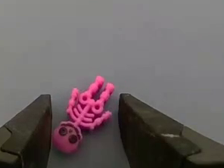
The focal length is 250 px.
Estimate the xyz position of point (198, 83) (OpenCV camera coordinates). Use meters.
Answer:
(0.040, -0.001, 0.126)

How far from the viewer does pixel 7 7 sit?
12.3 cm

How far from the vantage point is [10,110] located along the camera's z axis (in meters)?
0.106

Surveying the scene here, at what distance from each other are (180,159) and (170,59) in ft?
0.223

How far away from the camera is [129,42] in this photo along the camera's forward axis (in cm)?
12.8

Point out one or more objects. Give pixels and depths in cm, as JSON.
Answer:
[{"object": "tiny pink plastic skeleton", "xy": [84, 113], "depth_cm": 10.2}]

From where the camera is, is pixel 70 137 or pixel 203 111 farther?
pixel 203 111

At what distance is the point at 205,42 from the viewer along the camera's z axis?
134 millimetres

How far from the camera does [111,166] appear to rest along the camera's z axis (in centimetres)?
10.7

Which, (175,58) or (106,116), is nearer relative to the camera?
(106,116)

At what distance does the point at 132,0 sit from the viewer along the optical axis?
0.448 ft

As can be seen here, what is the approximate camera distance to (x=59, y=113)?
110 mm

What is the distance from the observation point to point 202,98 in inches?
4.87

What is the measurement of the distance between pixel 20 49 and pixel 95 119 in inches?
2.00

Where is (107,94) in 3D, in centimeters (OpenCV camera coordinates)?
(-0.3, 0.4, 10.8)

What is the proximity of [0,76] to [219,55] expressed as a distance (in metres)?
0.107

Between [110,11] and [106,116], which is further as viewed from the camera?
[110,11]

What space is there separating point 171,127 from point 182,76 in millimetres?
53
